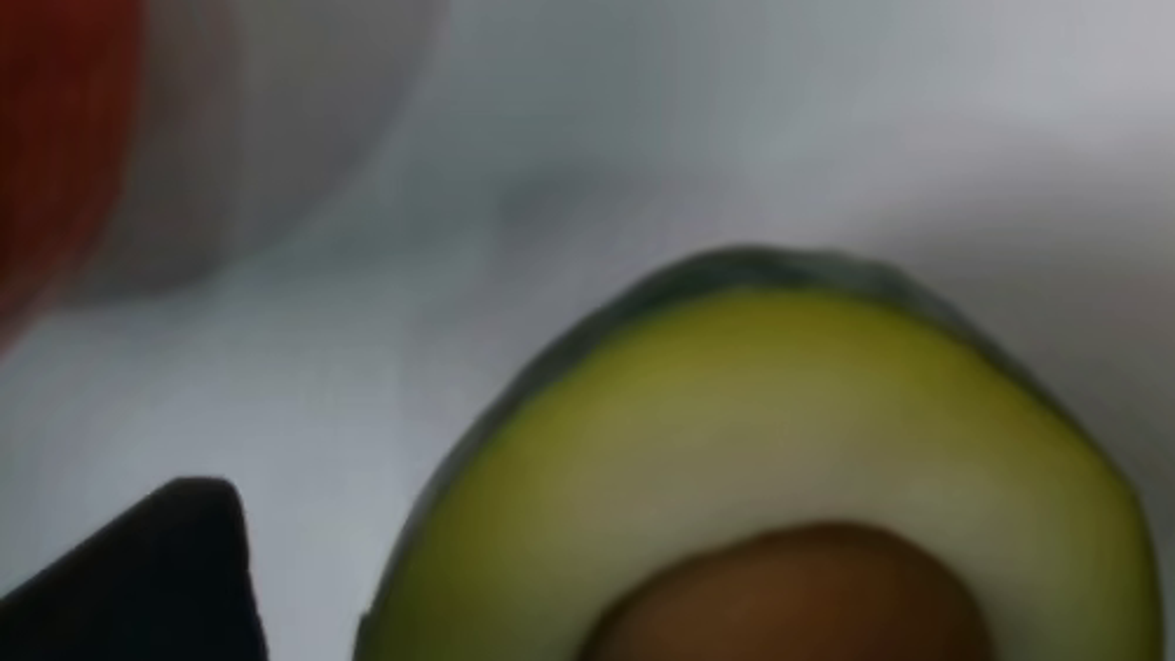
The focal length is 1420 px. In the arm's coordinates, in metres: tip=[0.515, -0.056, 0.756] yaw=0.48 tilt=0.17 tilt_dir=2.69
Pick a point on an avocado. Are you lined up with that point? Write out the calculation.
Avocado: at (768, 401)
Where the gripper would land: (785, 515)
Error right in the image ≈ -0.002 m
Error up in the image ≈ 0.014 m
Image right, in the arm's axes = (cos(yaw), sin(yaw)) = (cos(0.48), sin(0.48)) = (0.887, 0.462)
Image up, in the arm's axes = (-sin(yaw), cos(yaw)) = (-0.462, 0.887)
Move = error right * image right + error up * image up = -0.002 * (0.887, 0.462) + 0.014 * (-0.462, 0.887) = (-0.008, 0.011) m
New position = tip + move = (0.515, -0.056) + (-0.008, 0.011) = (0.507, -0.045) m
Length of the move = sqrt((-0.008)^2 + 0.011^2) = 0.014 m
Lined up (within 0.02 m)? 0.014 < 0.02, so yes
